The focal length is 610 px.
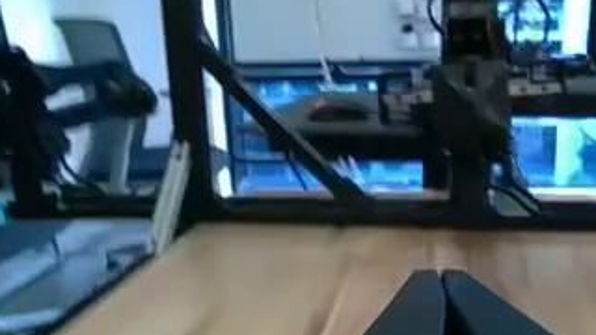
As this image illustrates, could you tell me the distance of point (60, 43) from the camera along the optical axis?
275.5cm

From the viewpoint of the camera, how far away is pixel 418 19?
139.97 inches

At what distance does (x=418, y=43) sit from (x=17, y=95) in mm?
2999

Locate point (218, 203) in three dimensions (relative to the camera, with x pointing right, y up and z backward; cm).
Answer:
(-10.2, -4.9, -83.6)

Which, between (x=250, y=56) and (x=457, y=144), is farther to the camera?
(x=250, y=56)

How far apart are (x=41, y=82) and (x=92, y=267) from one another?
0.31 m

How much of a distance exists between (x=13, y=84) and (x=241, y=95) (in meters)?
0.30

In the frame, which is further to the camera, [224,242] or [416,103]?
[224,242]

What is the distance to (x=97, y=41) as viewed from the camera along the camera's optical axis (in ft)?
8.46

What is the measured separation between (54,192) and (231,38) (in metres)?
3.08

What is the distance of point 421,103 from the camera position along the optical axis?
59.3cm

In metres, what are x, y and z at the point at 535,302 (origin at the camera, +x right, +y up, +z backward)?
(0.223, -0.126, -0.537)

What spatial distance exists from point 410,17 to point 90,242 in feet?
10.16

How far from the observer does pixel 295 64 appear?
12.496 ft

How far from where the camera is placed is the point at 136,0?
335.1 centimetres

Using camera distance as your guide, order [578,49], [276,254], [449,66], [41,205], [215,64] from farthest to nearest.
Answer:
[578,49]
[41,205]
[215,64]
[276,254]
[449,66]

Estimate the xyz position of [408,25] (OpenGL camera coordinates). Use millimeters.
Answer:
(667, 846, -3576)

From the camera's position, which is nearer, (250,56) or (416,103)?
(416,103)

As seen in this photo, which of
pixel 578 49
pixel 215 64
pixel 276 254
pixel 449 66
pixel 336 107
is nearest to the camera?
pixel 449 66

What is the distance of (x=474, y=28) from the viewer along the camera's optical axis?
58.4 cm

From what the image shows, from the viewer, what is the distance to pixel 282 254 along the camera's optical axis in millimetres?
712

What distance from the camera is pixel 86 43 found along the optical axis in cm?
258.3

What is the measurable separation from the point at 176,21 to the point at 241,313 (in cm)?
39.6
